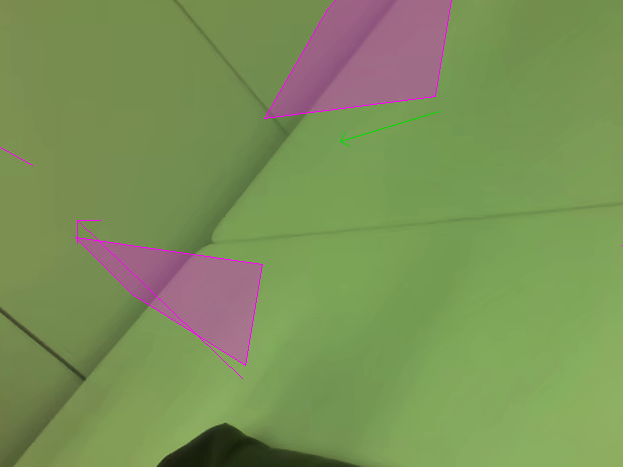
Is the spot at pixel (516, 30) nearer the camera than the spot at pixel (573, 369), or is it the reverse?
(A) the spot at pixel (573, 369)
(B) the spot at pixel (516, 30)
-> A
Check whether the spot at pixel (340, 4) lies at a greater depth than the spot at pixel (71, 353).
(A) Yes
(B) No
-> A
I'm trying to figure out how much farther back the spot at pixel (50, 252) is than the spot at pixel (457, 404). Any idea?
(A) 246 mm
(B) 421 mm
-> B
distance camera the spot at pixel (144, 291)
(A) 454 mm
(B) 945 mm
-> B
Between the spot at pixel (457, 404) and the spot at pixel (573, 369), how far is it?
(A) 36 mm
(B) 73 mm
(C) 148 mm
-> B
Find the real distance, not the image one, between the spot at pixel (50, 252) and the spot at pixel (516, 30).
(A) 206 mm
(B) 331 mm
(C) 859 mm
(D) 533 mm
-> D
